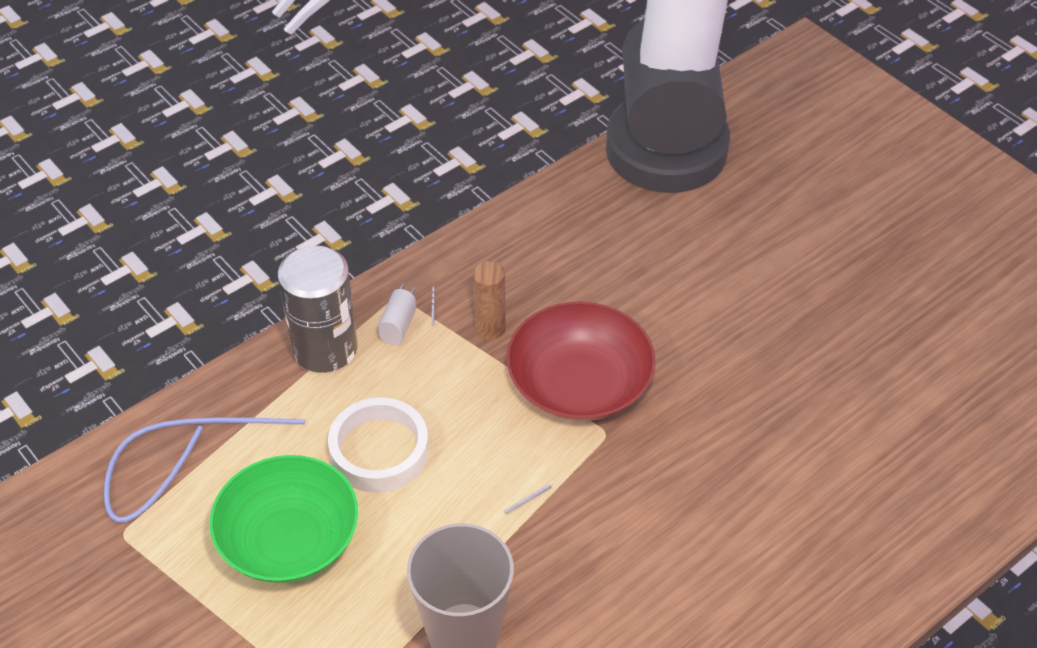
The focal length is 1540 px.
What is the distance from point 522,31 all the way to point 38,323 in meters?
1.12

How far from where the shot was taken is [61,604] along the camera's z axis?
1365 mm

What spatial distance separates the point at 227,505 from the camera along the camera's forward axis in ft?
4.59

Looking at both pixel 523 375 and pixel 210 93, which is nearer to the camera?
pixel 523 375

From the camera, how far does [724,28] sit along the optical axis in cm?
310.0

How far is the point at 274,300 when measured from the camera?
2.64 m

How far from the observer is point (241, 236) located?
8.961ft

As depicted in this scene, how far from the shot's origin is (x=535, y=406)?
4.934 feet

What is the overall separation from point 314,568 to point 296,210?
58.29 inches

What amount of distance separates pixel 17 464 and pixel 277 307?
19.52 inches

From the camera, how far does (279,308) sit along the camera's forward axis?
262.4cm

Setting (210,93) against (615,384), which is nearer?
(615,384)

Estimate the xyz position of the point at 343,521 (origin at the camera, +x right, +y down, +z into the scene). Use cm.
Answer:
(-15.8, 17.9, 139.9)

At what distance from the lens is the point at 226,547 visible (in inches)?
54.14

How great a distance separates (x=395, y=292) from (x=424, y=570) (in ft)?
1.16

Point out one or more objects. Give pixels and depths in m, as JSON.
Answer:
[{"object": "can", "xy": [318, 309], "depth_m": 1.451}]

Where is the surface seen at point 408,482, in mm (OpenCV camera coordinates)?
(-103, 148, 1444)

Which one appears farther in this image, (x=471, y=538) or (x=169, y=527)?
(x=169, y=527)
